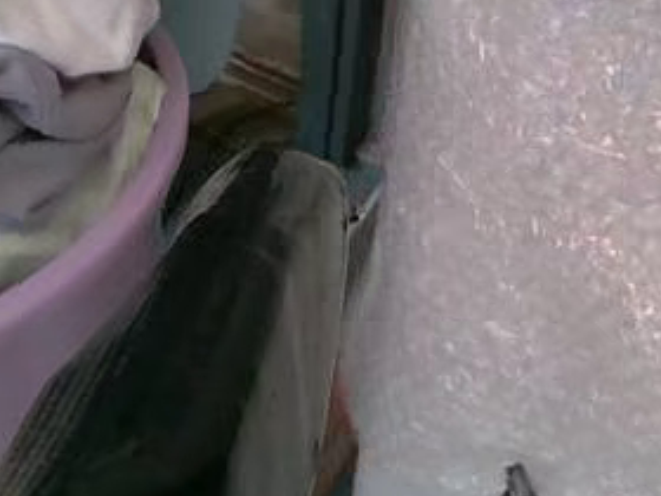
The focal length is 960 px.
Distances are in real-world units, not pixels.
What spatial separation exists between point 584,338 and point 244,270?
11.40 inches

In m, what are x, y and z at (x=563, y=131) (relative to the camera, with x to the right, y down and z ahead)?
(0.078, -0.039, 0.316)

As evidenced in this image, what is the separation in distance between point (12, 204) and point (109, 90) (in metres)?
0.06

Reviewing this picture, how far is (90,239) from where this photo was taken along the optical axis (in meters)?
0.46

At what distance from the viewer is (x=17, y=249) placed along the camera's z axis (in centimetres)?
43.8

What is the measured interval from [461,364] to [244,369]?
34.2 centimetres

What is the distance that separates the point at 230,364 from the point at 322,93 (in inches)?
43.17

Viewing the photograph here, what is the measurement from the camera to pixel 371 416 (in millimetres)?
497

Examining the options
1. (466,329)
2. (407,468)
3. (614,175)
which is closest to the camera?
(614,175)

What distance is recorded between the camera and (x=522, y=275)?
0.35 meters

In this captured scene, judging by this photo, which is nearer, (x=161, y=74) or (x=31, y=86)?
(x=31, y=86)

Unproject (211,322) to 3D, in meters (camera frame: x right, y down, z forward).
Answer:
(-0.008, 0.005, 0.069)

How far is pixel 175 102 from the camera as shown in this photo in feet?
1.65

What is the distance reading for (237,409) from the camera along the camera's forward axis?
66 mm

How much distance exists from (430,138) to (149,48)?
0.699 feet

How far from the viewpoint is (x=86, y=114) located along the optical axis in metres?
0.42

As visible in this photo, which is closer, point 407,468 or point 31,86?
point 31,86

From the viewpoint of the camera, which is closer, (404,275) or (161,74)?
(404,275)

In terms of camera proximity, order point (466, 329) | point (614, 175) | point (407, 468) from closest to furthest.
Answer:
1. point (614, 175)
2. point (466, 329)
3. point (407, 468)

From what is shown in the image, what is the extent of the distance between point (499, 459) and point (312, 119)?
2.639 feet

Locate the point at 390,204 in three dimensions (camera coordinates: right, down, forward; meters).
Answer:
(0.025, -0.018, 0.399)

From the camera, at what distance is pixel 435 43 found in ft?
1.13

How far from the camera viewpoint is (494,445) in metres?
0.42
